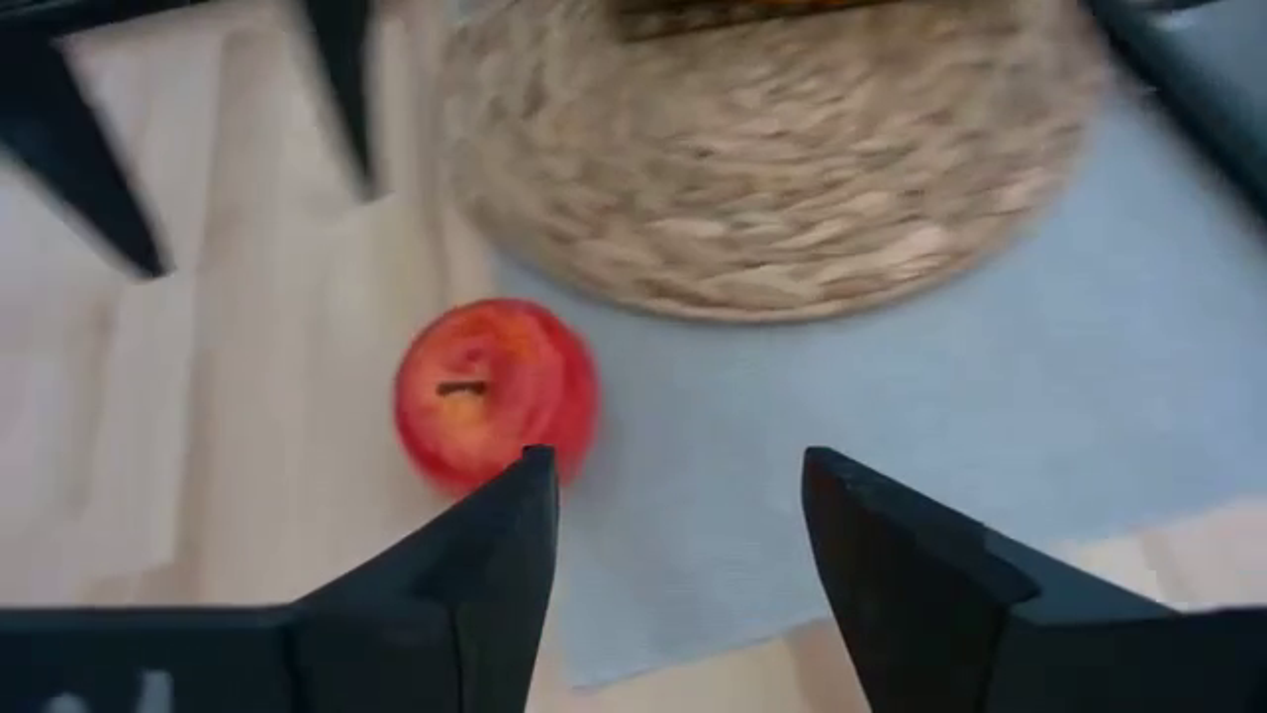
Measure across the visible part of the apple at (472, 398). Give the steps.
Real size: about 7.5 cm
Endpoints: (395, 410), (597, 380)
Apparent size = sqrt((597 - 395)^2 + (410 - 380)^2) = 204 px
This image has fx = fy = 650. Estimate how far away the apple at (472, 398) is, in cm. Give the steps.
Distance from the camera = focal length * real size / apparent size = 650 * 7.5 / 204 = 23.9 cm
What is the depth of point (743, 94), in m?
0.359
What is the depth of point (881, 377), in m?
0.289
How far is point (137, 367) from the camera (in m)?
0.330
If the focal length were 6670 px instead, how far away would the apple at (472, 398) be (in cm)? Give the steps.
Distance from the camera = focal length * real size / apparent size = 6670 * 7.5 / 204 = 245.2 cm
